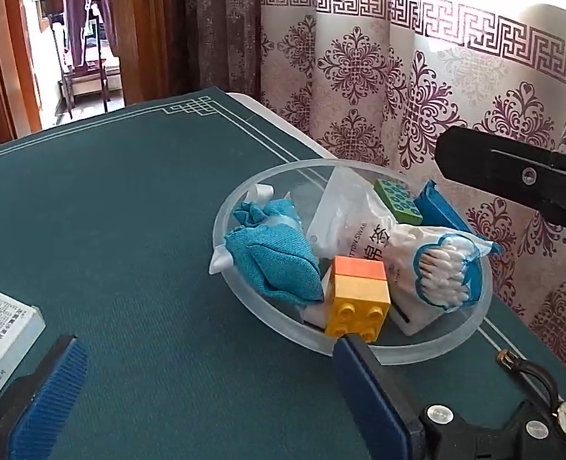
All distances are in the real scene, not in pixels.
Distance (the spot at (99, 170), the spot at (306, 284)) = 296 mm.
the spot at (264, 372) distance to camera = 224 mm.
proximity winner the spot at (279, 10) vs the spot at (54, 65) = The spot at (279, 10).
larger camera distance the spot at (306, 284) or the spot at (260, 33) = The spot at (260, 33).
